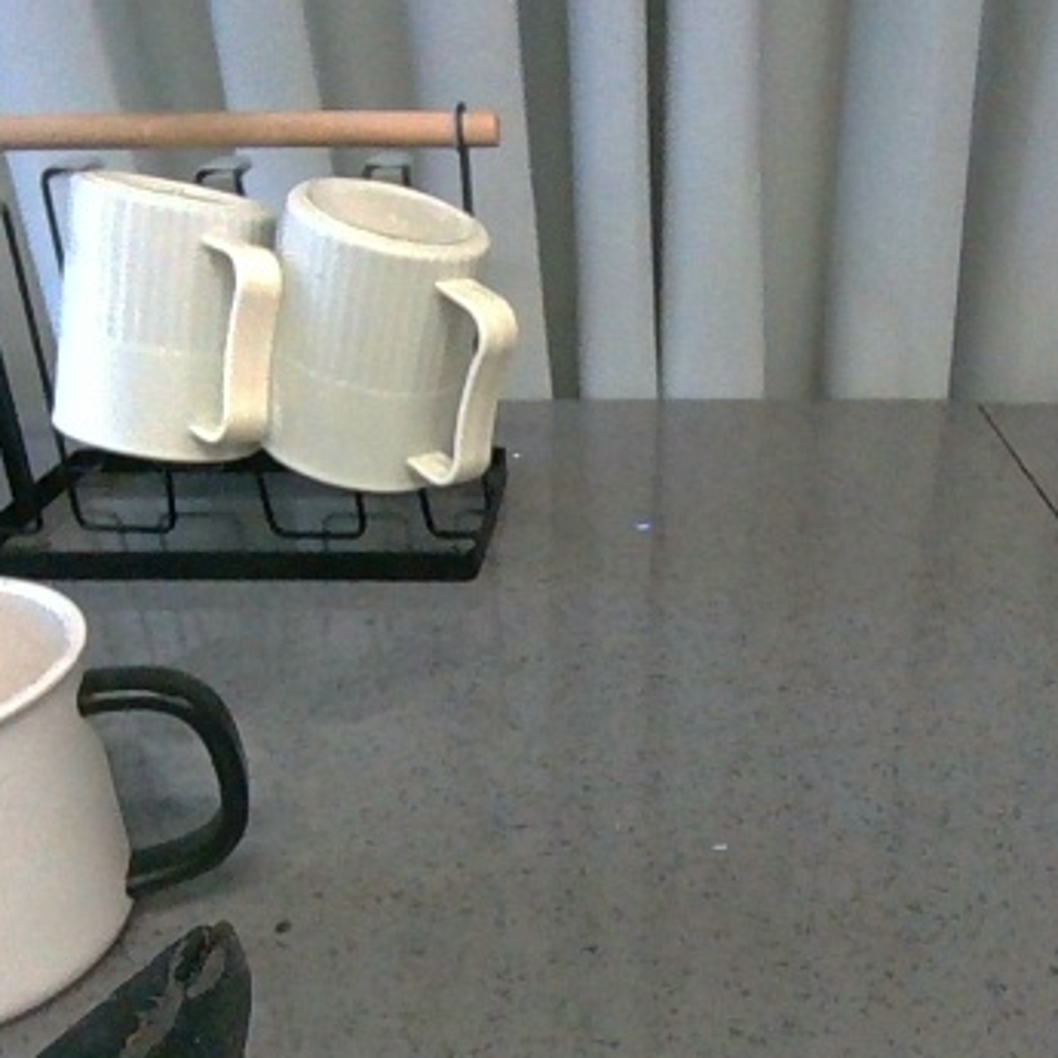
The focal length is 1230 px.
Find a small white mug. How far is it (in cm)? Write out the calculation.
Position in the image: (170, 268)
Endpoints: (157, 457), (179, 185)
Size in pixels = sqrt((179 - 157)^2 + (457 - 185)^2) = 273 px
Physical size: about 10.0 cm
Depth = focal length * physical size / size in pixels = 1230 * 10.0 / 273 = 45.1 cm
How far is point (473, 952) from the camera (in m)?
0.32
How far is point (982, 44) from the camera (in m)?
0.65
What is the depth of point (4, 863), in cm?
27.4
